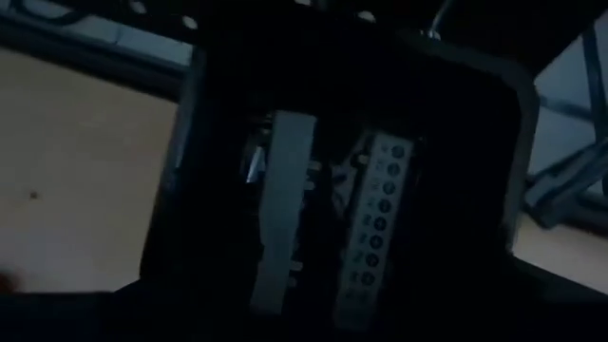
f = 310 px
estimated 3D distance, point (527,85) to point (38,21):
28.9 centimeters.
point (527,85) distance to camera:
8.9 centimeters.
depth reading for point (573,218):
19.5 centimeters.
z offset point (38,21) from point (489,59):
12.1 centimeters.
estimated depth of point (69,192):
18.4 centimeters.
